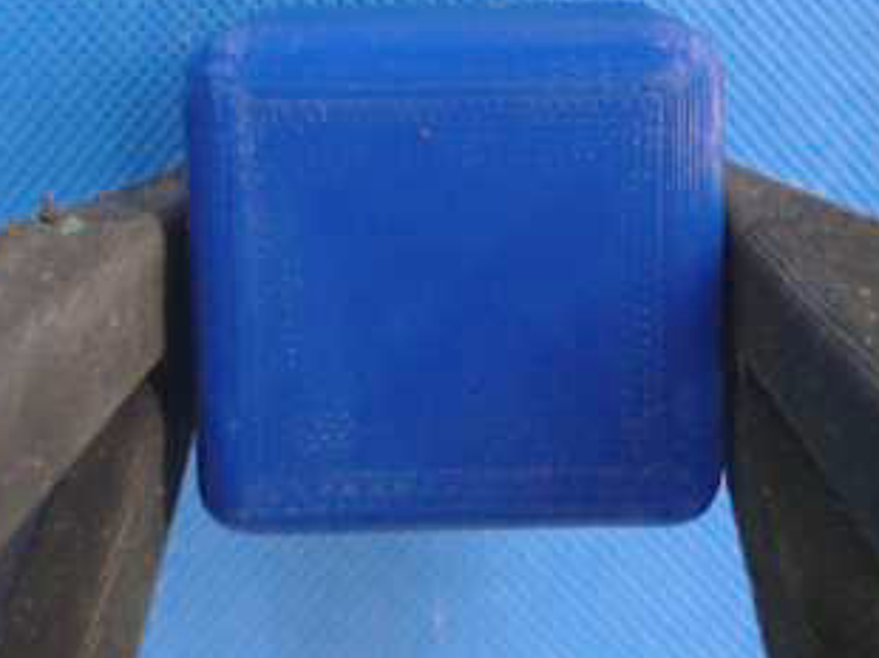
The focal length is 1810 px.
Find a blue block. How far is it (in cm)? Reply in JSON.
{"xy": [457, 268], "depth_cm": 13.4}
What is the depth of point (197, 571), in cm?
19.4
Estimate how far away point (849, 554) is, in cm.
13.3
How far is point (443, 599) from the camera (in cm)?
19.6
